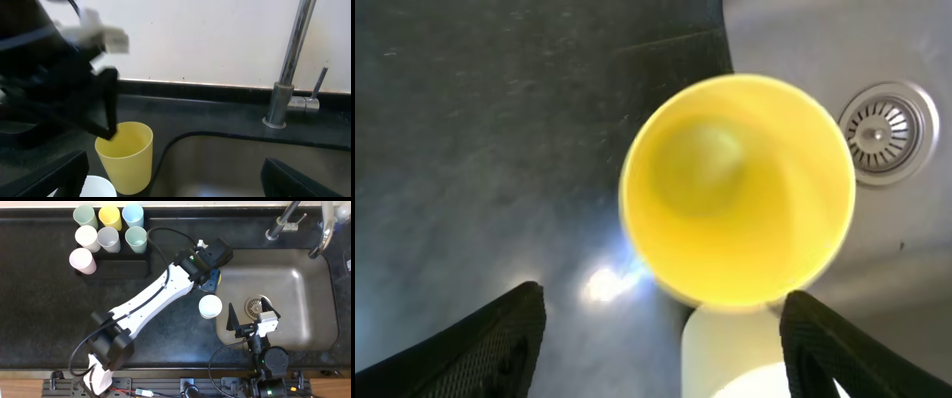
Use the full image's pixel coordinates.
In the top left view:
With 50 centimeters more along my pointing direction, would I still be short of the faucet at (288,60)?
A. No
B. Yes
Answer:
A.
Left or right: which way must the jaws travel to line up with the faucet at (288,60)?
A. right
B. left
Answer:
A.
